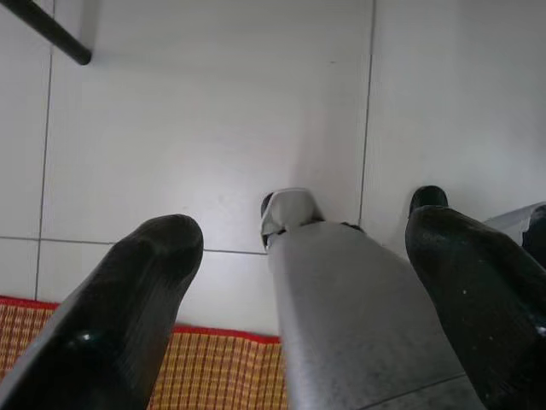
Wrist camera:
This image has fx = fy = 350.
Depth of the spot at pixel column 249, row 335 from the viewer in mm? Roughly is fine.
Maybe 585 mm.
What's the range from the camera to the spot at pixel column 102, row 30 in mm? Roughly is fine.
It's about 600 mm away.
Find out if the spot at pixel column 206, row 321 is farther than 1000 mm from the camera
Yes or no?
no
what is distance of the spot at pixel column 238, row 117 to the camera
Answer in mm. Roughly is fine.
Somewhere near 608 mm.
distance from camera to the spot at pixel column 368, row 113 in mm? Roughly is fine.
Looks like 609 mm.
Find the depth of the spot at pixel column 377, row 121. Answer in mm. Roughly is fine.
Looks like 610 mm.
